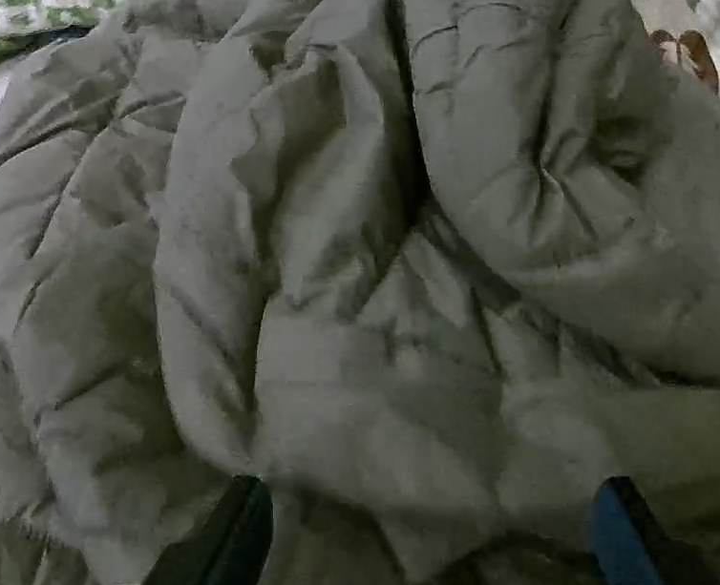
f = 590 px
Could you estimate how far the spot at (601, 578) is from the camera? I need it in centimetres.
14.9 cm.

the camera and the spot at (98, 394) less than 7 cm apart? True or false?
False.

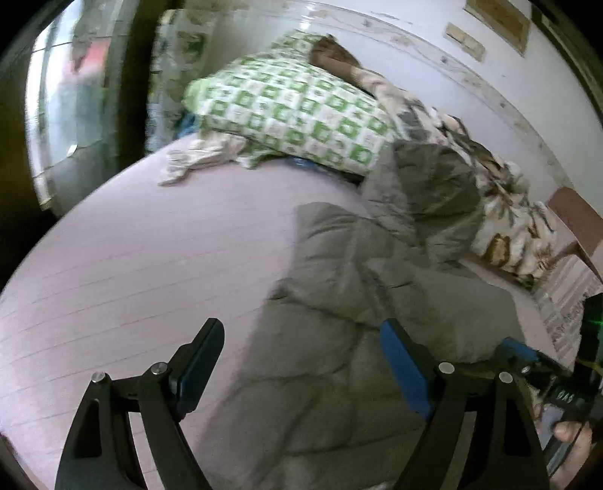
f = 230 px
Could you estimate how far the spot at (332, 315) is from the camera? I need it in centimetres.
22.9 cm.

the camera and the spot at (272, 72) less than 20 cm apart? True or false?
False.

